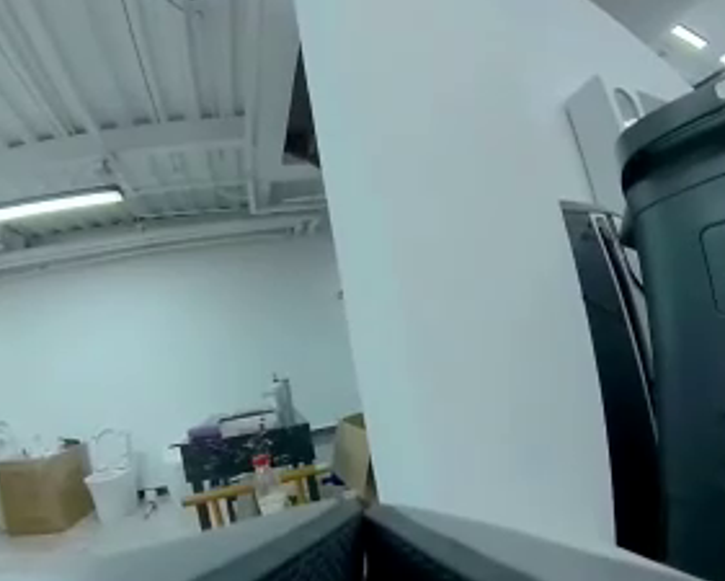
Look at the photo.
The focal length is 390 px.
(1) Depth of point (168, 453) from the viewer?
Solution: Depth: 123.6 inches.
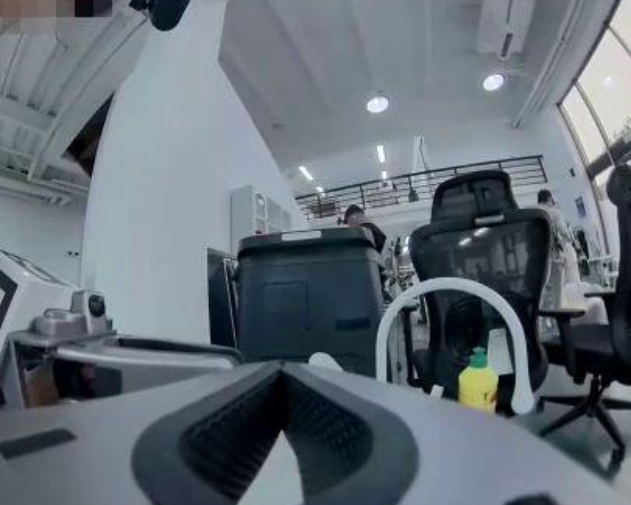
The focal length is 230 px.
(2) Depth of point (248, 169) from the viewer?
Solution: Depth: 97.6 inches.
